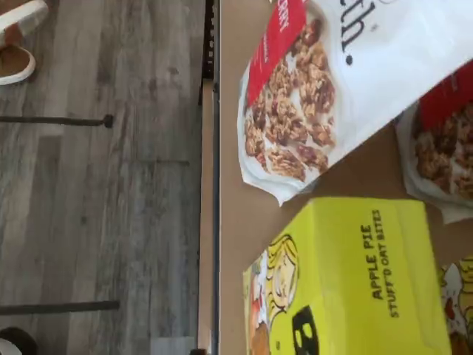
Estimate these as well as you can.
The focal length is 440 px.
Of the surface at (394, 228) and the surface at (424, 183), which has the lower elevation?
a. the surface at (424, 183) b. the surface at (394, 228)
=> a.
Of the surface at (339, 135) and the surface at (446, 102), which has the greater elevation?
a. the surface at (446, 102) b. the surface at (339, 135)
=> b.
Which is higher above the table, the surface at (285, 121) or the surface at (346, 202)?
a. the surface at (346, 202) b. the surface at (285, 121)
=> a.
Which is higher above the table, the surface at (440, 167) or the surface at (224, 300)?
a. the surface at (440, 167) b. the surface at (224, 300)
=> a.
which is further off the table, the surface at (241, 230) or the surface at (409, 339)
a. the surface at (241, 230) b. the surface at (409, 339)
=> b.
